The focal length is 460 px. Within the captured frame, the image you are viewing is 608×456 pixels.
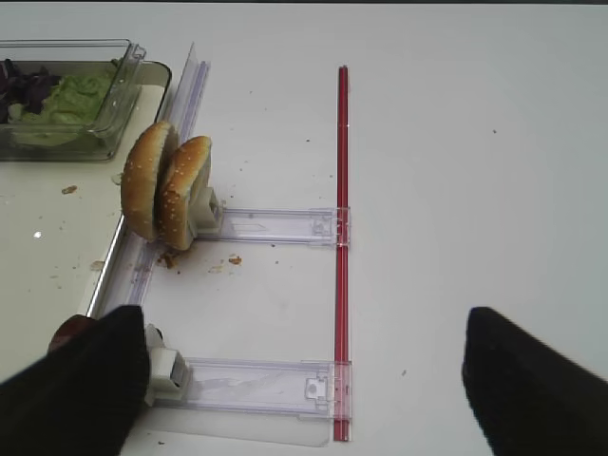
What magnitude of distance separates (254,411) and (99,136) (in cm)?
27.0

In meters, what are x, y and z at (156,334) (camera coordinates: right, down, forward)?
(-0.101, 0.082, 0.314)

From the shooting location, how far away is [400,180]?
414mm

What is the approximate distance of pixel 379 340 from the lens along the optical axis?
0.331 meters

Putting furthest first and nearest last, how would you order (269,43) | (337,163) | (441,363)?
1. (269,43)
2. (337,163)
3. (441,363)

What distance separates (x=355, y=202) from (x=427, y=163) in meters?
0.080

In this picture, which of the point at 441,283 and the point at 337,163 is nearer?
the point at 441,283

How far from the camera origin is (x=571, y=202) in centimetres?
39.3

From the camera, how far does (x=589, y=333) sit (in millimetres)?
328

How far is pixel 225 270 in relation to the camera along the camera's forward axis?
369mm

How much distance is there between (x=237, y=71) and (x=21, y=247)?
10.75 inches

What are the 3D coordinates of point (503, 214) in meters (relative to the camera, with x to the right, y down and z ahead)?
(0.165, 0.000, 0.389)

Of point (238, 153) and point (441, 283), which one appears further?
point (238, 153)

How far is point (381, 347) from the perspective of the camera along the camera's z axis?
0.328 m

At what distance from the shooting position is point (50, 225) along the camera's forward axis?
0.401m

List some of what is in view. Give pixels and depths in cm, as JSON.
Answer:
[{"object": "sesame buns", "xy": [169, 190], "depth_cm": 31.3}]

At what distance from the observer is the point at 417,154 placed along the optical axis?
431mm

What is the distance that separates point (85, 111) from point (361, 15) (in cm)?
33.4
